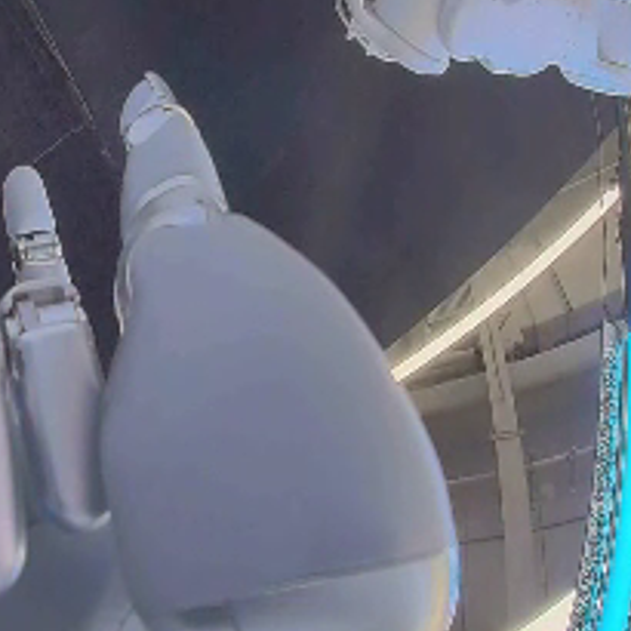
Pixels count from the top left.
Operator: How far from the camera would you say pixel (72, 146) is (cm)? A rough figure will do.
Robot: 78 cm
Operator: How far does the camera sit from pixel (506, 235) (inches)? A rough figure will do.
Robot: 45 in
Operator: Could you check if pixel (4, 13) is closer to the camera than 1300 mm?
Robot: Yes
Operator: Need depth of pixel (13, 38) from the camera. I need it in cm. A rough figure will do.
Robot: 65 cm
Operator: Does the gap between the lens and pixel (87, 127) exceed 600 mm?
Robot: Yes
